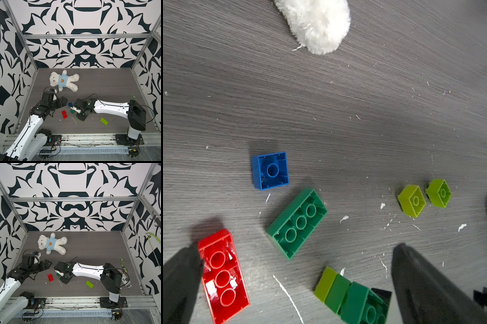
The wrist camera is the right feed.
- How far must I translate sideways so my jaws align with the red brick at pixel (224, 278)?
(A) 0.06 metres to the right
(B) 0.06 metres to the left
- (B)
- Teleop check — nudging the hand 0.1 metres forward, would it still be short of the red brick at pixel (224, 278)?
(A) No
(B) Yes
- (A)
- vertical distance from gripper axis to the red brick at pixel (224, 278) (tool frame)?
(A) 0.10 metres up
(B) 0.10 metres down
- (B)
